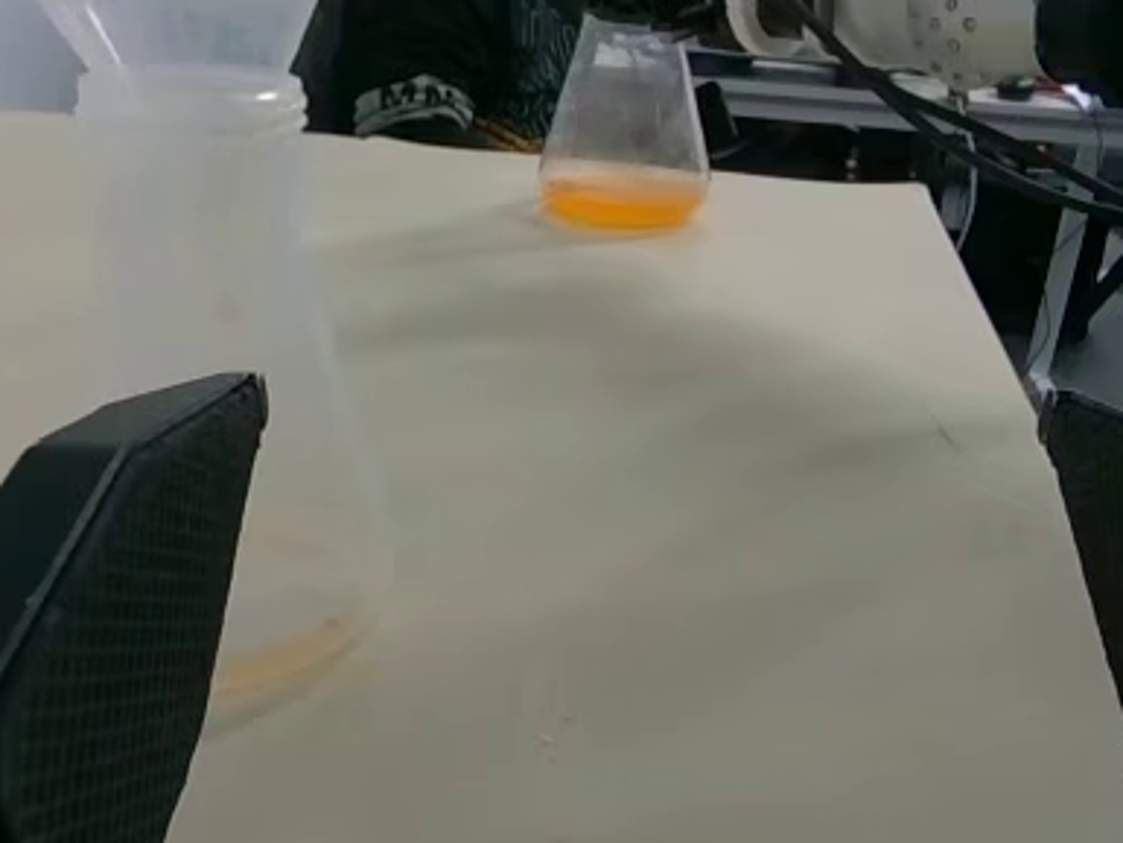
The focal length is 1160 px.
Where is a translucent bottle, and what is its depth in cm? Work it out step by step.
Location: (622, 153)
Edges: (613, 229), (653, 32)
Size in the image = √((653 − 613)² + (229 − 32)²) = 201 px
Physical size ≈ 10.0 cm
Depth = focal length × physical size ÷ size in the image = 1160 × 10.0 ÷ 201 = 57.7 cm
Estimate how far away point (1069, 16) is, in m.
0.396
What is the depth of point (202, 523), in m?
0.086
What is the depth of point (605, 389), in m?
0.414
